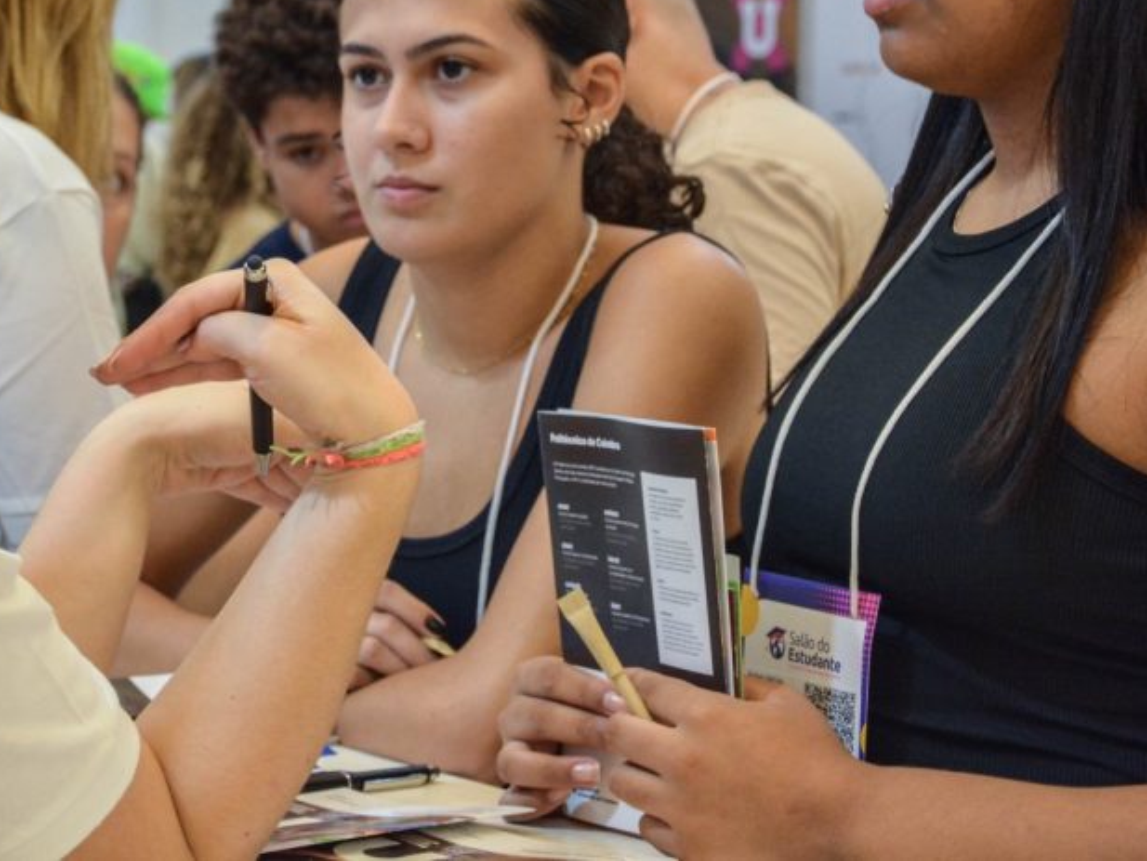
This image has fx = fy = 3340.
| the beaded bracelet at pixel 361,450 span across | 1 cm |
| the beaded bracelet at pixel 361,450 length | 6 cm |
| measured depth of the event badge at pixel 813,646 | 154 cm |
| depth at the lanyard cord at pixel 906,393 | 155 cm |
